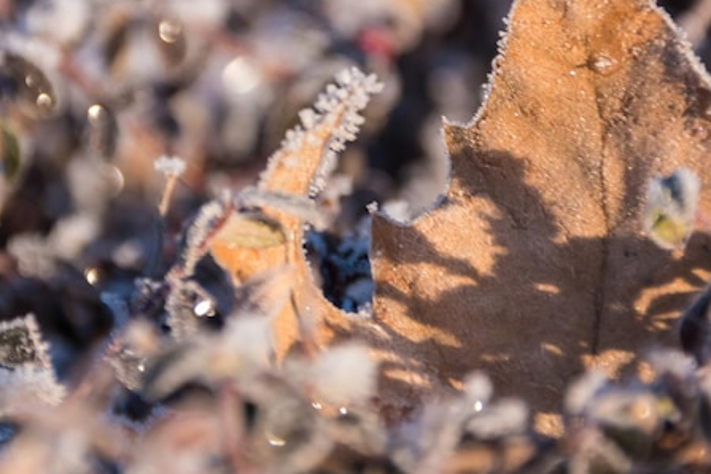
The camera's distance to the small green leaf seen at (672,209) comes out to 10 in.
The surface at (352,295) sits 12 in from the camera.
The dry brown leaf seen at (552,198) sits 11 in from the camera.
